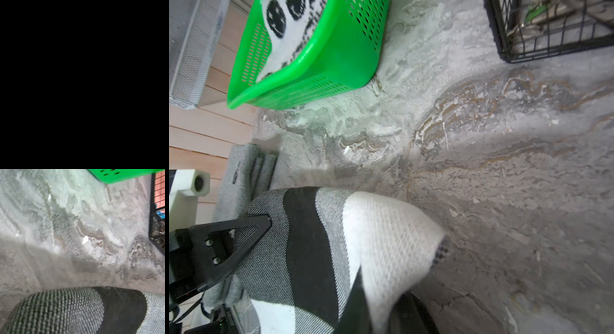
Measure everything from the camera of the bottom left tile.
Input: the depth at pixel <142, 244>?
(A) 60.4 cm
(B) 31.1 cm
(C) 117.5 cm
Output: (B)
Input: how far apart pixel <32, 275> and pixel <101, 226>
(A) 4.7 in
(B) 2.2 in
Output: (A)
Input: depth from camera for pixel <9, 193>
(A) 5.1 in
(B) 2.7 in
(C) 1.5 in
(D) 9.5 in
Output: (A)
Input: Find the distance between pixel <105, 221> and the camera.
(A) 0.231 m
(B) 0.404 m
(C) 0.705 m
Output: (A)
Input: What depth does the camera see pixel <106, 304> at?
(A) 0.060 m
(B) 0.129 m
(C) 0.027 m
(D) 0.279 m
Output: (B)
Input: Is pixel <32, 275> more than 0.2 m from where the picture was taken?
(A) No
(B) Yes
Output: (A)
